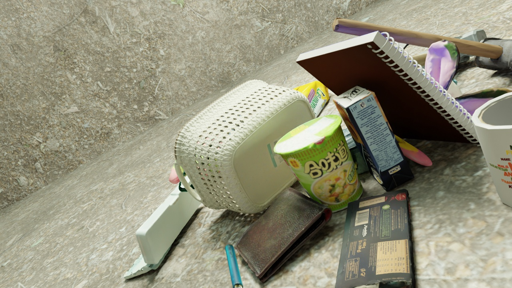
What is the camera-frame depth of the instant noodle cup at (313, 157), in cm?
50.1
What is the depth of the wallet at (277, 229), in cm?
48.1
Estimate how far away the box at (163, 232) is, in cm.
66.8
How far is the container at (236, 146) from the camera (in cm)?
63.4
